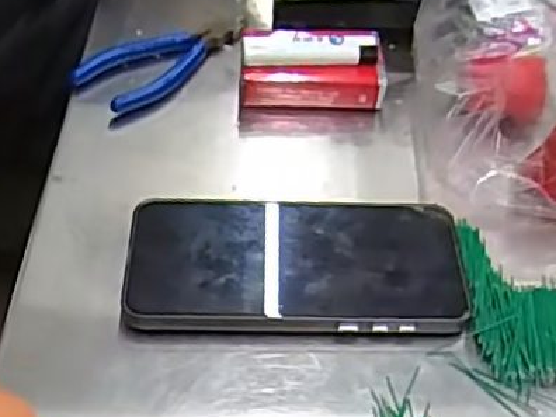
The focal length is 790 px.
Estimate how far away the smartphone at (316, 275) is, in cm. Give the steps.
Opposite edges: (124, 264), (462, 269)
Real span across the line of sight ≈ 16.6 cm
Span in pixels = √((462 − 124)² + (269 − 264)²) = 338 px
Distance from the camera = focal length × real span / span in pixels = 790 × 16.6 / 338 = 38.8 cm
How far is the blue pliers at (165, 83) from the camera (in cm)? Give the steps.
Opposite edges: (75, 90), (241, 29)
Real span across the line of sight ≈ 11.1 cm
Span in pixels = √((241 − 75)² + (90 − 29)²) = 177 px
Distance from the camera = focal length × real span / span in pixels = 790 × 11.1 / 177 = 49.5 cm
